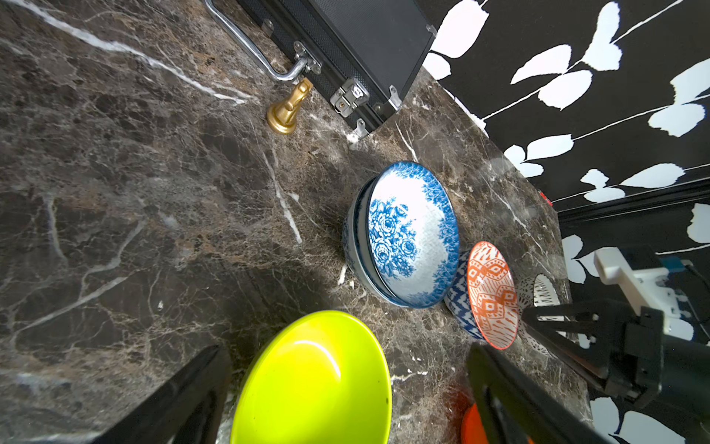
In camera coordinates, the plain lime bowl at x=313, y=381 has a depth of 20 cm.
Aligning the claw with the plain lime bowl at x=313, y=381 in the gripper frame takes 3 cm left and 11 cm down.
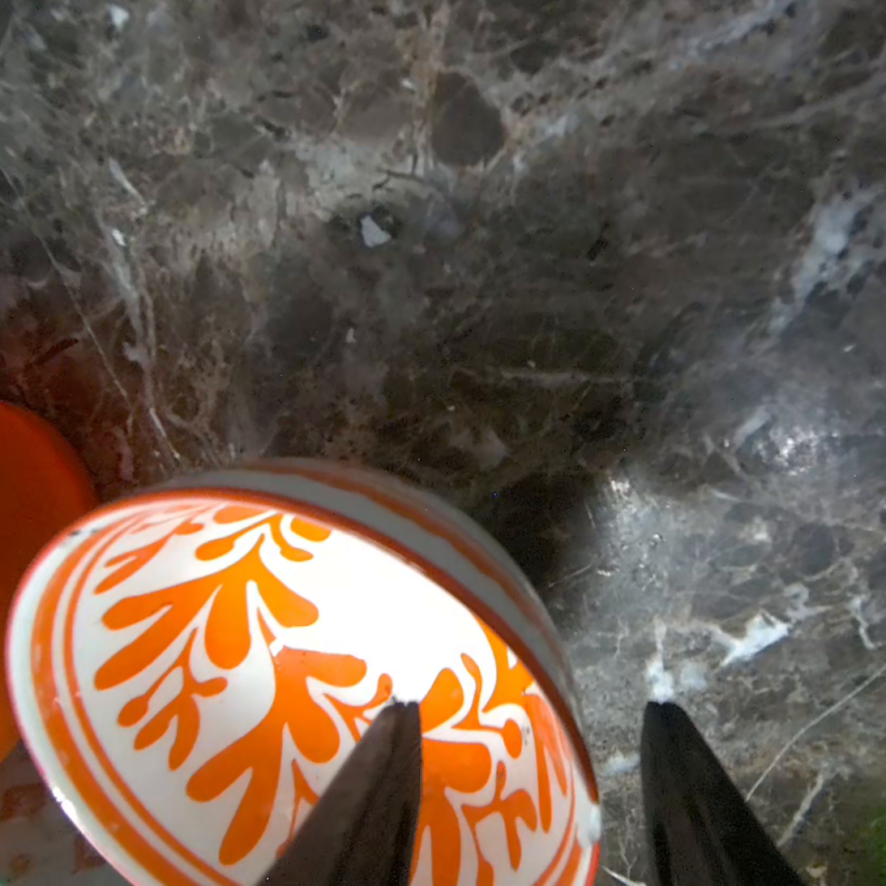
In camera coordinates, the orange-white leaf-patterned bowl at x=276, y=670 has a depth of 15 cm.
